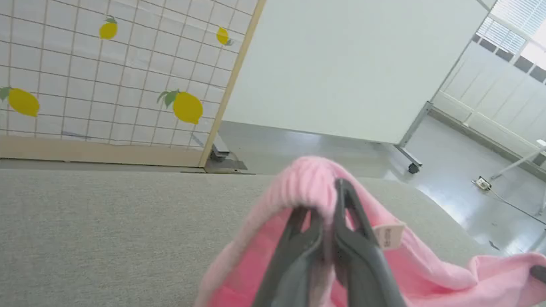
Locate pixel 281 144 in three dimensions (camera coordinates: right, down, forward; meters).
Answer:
(0.038, -0.043, 1.437)

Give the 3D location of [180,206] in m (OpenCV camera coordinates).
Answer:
(-0.101, 0.058, 0.373)

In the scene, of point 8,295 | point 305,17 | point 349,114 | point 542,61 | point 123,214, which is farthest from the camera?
point 542,61

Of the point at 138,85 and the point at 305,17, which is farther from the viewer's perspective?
the point at 305,17

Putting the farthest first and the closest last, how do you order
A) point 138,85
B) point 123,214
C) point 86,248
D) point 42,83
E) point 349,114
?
1. point 349,114
2. point 138,85
3. point 42,83
4. point 123,214
5. point 86,248

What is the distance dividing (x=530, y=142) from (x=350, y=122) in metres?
2.836

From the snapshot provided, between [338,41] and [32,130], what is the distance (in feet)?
3.086

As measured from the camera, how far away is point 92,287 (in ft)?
0.846

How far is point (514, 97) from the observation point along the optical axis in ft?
10.068

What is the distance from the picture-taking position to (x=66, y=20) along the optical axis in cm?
68.1

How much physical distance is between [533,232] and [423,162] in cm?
79.0

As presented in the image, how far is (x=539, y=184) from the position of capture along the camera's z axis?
2.734 meters

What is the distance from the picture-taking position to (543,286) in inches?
9.39

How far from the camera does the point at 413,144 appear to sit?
2220mm

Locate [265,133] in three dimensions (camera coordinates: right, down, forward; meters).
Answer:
(-0.031, -0.089, 1.439)

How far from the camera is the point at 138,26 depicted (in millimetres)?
739

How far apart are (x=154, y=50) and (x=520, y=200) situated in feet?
8.318

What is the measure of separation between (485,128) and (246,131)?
3.001m

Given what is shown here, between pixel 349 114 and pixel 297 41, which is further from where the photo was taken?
pixel 349 114

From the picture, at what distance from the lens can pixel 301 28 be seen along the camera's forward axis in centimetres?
109.3

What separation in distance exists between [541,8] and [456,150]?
1.731m

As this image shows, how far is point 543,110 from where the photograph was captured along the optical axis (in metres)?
2.985
